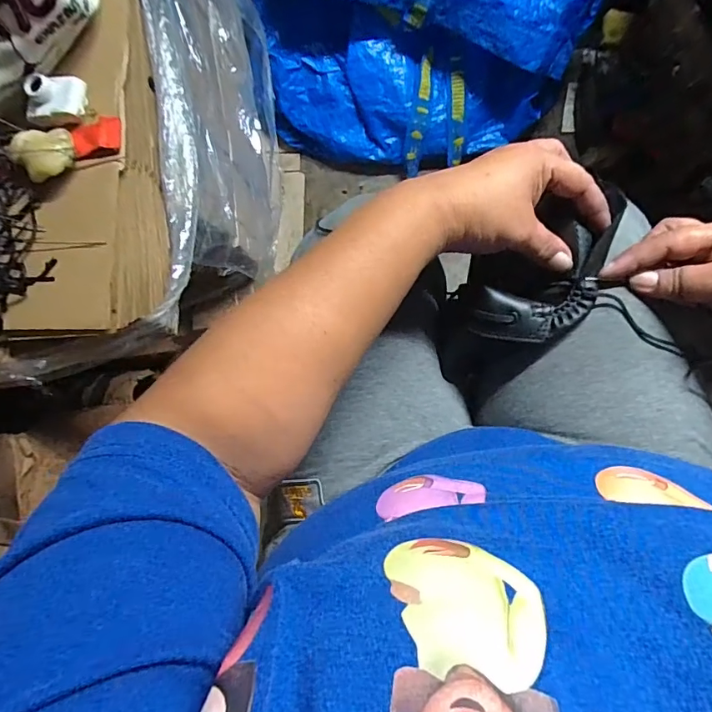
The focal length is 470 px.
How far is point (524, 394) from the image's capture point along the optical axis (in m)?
0.353

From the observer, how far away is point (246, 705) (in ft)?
0.391

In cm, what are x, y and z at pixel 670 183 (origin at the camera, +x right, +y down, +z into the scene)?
(45.0, -24.6, 68.0)

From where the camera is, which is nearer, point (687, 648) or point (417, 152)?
point (687, 648)

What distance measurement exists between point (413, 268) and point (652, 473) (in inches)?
6.20

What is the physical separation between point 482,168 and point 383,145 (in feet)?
1.707

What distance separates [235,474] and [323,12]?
2.290 ft

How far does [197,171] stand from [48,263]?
13.3 cm

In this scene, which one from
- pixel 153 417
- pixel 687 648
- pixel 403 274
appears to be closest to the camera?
pixel 687 648

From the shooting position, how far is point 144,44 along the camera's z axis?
1.286 ft

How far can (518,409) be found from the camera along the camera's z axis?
35.7 cm

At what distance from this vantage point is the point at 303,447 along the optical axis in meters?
0.251

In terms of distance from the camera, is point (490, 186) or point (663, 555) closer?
point (663, 555)

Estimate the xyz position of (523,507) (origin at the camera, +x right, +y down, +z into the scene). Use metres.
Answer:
(0.072, 0.065, 0.205)

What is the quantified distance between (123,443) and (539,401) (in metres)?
0.272

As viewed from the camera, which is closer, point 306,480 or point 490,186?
point 490,186

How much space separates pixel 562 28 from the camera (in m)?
0.611

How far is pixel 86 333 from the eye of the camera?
0.349 metres

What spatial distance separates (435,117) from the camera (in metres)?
0.713

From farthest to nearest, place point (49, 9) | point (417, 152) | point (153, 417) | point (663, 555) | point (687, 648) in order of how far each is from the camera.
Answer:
1. point (417, 152)
2. point (49, 9)
3. point (153, 417)
4. point (663, 555)
5. point (687, 648)

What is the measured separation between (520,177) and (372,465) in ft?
0.695

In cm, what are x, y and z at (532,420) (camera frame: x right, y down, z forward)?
(12.9, 4.7, 34.7)

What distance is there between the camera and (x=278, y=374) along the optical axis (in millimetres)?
222
